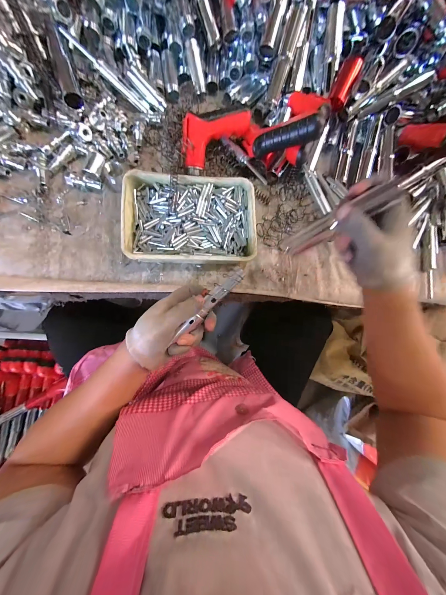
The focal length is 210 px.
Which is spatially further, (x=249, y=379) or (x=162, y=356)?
(x=249, y=379)

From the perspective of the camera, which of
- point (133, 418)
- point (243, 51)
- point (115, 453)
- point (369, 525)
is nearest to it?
point (369, 525)

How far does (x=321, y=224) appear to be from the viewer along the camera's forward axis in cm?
25.3

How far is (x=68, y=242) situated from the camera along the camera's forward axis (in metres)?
0.328

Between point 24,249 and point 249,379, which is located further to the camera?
point 249,379

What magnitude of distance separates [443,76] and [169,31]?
523mm

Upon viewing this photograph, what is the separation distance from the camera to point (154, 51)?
0.374 meters

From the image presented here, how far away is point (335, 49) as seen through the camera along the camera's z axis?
0.354 metres

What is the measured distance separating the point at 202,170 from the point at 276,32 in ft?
0.819

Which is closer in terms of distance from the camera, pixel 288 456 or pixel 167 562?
pixel 167 562

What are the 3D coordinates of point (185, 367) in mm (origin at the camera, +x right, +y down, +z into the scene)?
(-82, 155, 467)

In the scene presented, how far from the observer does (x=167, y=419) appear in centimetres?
24.3

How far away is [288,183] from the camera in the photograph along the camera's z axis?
396 millimetres

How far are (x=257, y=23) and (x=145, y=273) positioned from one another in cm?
46.9

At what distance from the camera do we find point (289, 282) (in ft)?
1.219

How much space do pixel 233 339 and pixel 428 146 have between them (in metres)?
0.742

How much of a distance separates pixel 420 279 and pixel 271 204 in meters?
0.329

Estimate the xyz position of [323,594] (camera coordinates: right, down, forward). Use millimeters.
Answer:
(63, 186, 133)

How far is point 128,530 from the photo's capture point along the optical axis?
15.4 cm

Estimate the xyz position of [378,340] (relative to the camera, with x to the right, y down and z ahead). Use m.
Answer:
(0.216, 0.060, 0.295)

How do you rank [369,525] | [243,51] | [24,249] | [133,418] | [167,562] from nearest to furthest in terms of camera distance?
[167,562] < [369,525] < [133,418] < [24,249] < [243,51]

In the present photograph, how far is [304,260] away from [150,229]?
0.875 feet

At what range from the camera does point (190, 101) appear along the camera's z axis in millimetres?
359
